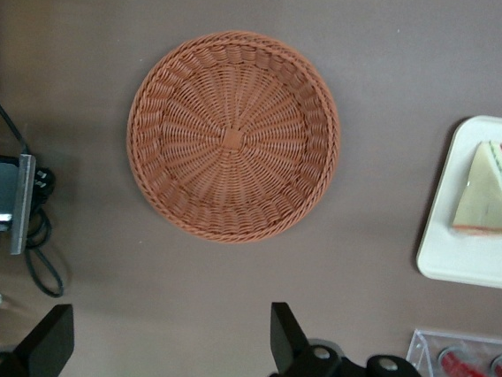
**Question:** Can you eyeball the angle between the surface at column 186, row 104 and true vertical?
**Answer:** 88 deg

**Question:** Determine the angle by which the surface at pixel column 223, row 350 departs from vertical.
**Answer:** 90 deg

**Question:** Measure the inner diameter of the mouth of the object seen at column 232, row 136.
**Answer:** 276 millimeters

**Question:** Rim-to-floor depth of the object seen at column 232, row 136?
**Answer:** 44 millimeters

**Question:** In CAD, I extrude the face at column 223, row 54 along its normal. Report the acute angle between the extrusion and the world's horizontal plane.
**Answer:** 34 deg

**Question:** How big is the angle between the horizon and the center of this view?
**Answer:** 74 deg

